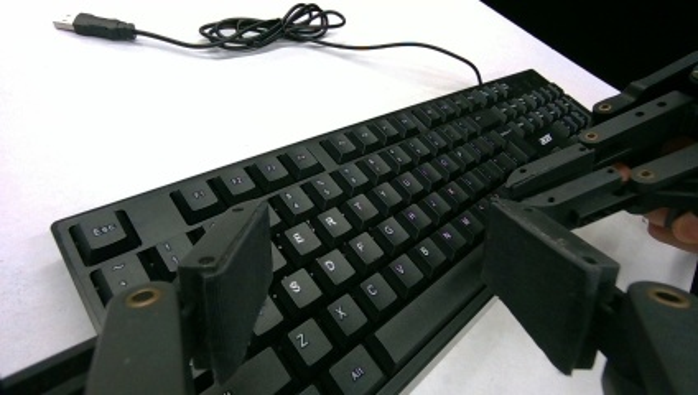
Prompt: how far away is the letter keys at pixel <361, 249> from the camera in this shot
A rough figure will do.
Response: 17 centimeters.

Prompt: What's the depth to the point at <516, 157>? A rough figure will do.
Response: 26 centimeters.

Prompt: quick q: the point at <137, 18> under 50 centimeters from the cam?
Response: Yes.

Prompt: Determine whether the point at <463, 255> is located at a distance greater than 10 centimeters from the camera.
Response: Yes.

